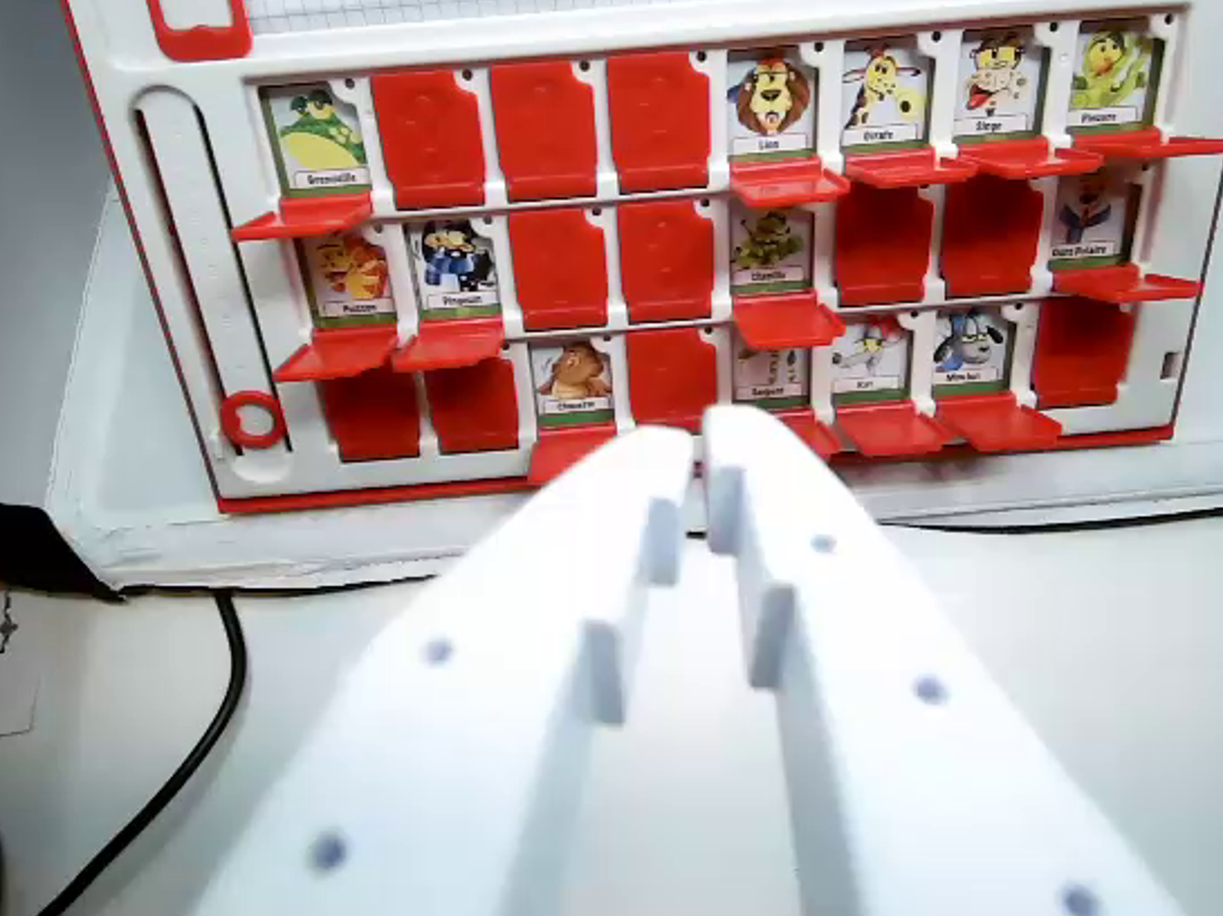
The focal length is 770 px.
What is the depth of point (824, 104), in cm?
22.1
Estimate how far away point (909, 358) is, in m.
0.25
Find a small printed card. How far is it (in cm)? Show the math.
Position in the image: (770, 84)
Endpoints: (771, 50), (771, 158)
Apparent size = 158 - 50 = 108 px
True size ~ 2.9 cm
Depth = focal length * true size / apparent size = 770 * 2.9 / 108 = 20.7 cm
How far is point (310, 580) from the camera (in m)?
0.26
